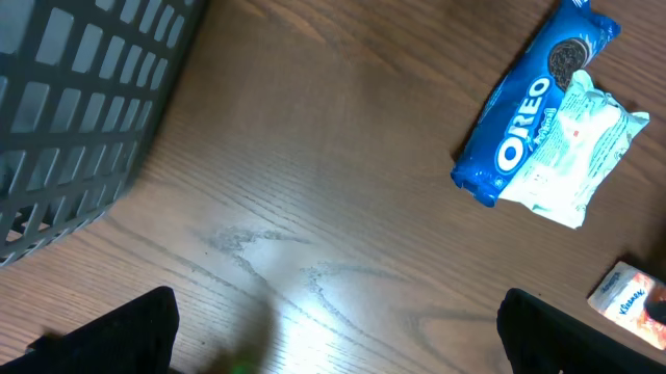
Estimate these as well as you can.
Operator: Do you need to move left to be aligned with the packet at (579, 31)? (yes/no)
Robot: no
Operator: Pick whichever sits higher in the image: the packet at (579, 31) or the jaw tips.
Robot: the packet at (579, 31)
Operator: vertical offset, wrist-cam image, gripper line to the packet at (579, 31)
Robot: up by 0.067 m
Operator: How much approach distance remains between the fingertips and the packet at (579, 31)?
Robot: 0.241 m
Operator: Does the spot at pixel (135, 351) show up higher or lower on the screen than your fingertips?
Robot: lower
